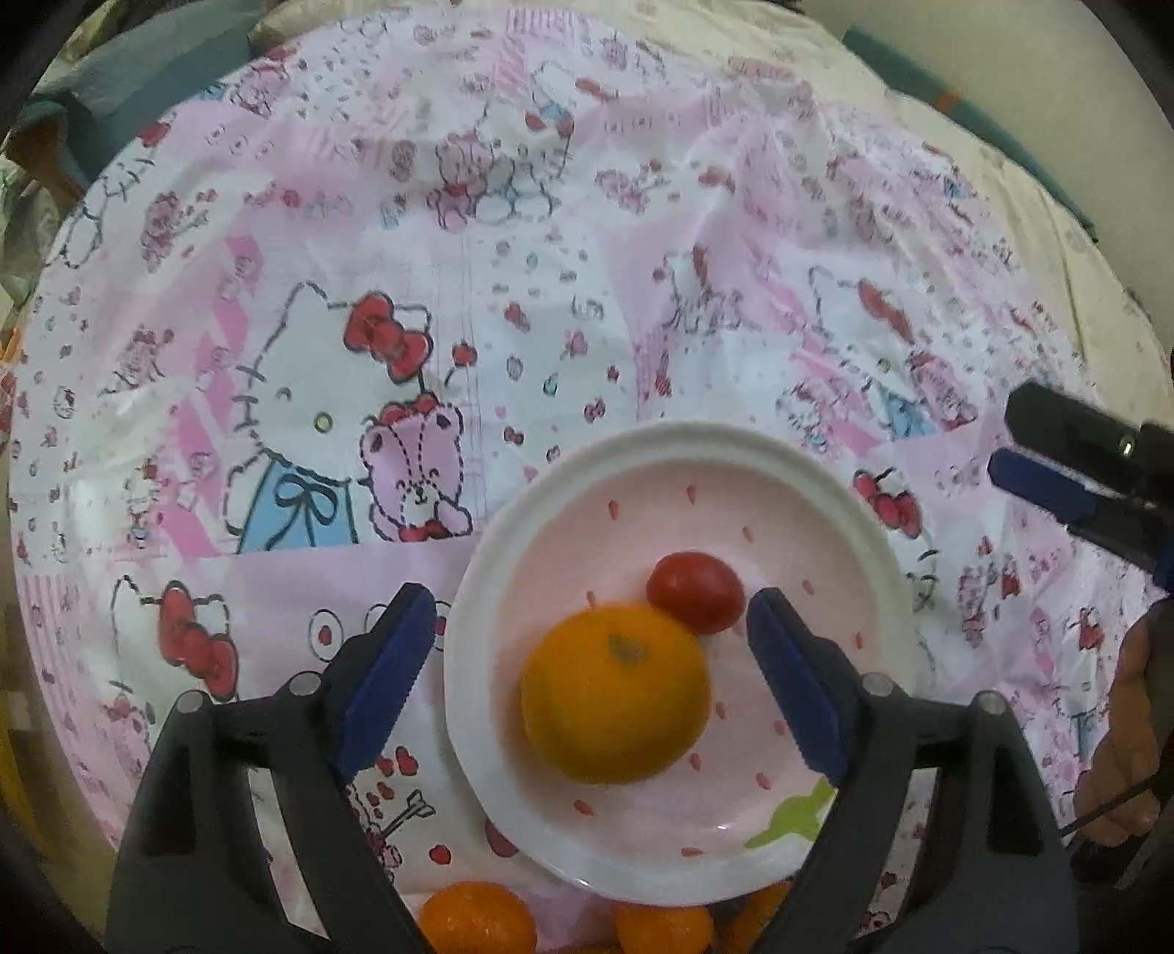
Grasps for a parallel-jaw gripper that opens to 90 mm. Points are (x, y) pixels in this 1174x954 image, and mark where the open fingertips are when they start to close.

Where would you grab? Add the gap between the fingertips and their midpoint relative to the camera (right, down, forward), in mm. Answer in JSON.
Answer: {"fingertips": [[557, 795], [654, 581]], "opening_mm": 86, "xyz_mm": [6, 76, 143]}

